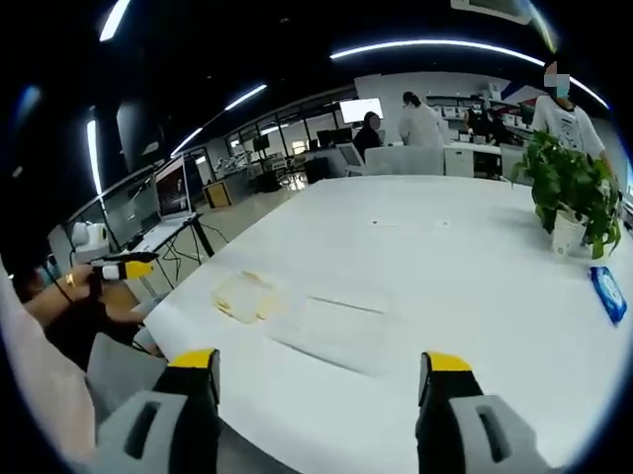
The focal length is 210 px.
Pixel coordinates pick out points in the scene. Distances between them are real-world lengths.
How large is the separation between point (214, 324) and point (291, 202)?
71.3 cm

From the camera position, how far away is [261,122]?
15.337 feet

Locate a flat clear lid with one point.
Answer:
(337, 326)

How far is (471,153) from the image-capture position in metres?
1.886

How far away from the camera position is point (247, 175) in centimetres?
465.7

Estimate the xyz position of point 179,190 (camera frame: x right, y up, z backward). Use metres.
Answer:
(-0.522, 0.237, -0.636)

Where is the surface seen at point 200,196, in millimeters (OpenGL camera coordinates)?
(-3131, 1515, -4783)

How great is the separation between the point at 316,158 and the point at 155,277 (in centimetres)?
390.2

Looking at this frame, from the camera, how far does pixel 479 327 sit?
23.0cm

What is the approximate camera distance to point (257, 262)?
0.554 metres

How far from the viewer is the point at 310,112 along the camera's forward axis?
14.853ft

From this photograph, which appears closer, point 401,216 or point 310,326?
point 310,326

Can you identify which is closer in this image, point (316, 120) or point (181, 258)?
point (181, 258)

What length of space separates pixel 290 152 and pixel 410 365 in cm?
573.7

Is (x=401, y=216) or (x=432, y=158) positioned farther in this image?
(x=432, y=158)

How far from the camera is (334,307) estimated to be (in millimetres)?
356

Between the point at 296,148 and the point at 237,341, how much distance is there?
5599 millimetres

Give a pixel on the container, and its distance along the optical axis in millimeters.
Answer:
[247,293], 442 millimeters

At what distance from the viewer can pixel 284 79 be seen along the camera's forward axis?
10.445ft
